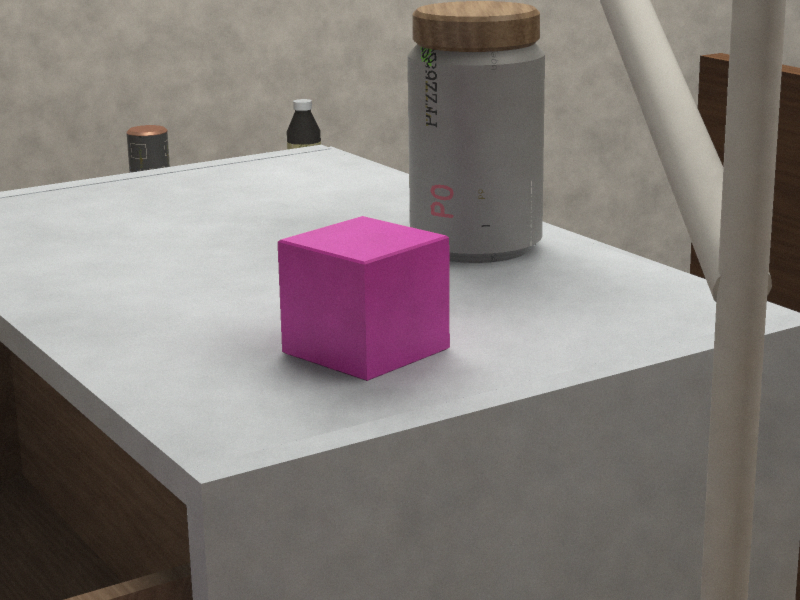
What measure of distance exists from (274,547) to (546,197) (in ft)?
9.780

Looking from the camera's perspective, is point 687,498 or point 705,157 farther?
point 687,498

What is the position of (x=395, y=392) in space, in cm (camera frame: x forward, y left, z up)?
(52.7, 0.2, -3.2)

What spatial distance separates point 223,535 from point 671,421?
0.184 m

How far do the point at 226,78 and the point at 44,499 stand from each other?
248.0 centimetres

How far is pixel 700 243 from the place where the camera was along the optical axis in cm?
35.5

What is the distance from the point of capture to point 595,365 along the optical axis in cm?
54.7

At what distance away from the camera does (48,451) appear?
77.9 centimetres

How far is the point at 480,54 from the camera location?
64.1 cm

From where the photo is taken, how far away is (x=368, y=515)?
495mm

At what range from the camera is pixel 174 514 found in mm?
637

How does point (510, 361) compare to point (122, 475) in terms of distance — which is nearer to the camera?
point (510, 361)

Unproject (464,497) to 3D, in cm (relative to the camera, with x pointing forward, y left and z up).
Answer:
(51.5, -2.2, -6.8)

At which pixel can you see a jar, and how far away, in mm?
(477, 127), 647 mm

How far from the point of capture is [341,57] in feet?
10.616

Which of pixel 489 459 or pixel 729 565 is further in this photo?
pixel 489 459

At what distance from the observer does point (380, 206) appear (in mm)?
770

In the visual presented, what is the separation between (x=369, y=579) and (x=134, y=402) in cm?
10.2
